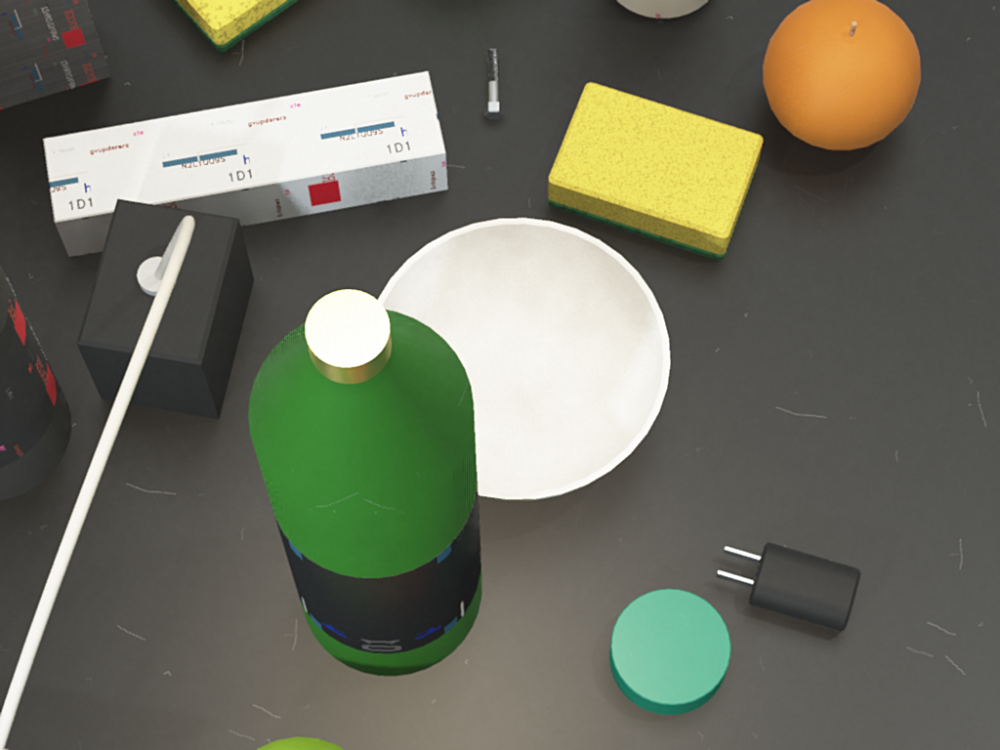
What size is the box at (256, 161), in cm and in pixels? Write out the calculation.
Physical size ≈ 19.8 cm
Edge pixels: (51, 198), (440, 130)
Size in pixels = √((440 - 51)² + (198 - 130)²) = 395 px
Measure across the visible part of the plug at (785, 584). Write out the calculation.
Physical size ≈ 3.1 cm
Edge pixels: (778, 612), (796, 549)
Size in pixels = √((796 - 778)² + (612 - 549)²) = 66 px
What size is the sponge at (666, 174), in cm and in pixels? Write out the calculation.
Physical size ≈ 9.7 cm
Edge pixels: (563, 141), (744, 199)
Size in pixels = √((744 - 563)² + (199 - 141)²) = 190 px
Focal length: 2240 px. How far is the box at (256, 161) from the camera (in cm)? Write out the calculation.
Depth = focal length × physical size / size in pixels = 2240 × 19.8 / 395 = 112.3 cm
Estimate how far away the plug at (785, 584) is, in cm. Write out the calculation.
Depth = focal length × physical size / size in pixels = 2240 × 3.1 / 66 = 105.2 cm
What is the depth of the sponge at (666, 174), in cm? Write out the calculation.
Depth = focal length × physical size / size in pixels = 2240 × 9.7 / 190 = 114.4 cm
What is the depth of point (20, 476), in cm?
109.0
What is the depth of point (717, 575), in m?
1.079
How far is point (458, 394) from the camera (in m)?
0.865
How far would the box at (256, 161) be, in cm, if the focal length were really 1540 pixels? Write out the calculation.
Depth = focal length × physical size / size in pixels = 1540 × 19.8 / 395 = 77.2 cm
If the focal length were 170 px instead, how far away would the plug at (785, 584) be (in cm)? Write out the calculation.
Depth = focal length × physical size / size in pixels = 170 × 3.1 / 66 = 8.0 cm
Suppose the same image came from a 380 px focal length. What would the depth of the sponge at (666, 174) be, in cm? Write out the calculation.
Depth = focal length × physical size / size in pixels = 380 × 9.7 / 190 = 19.4 cm
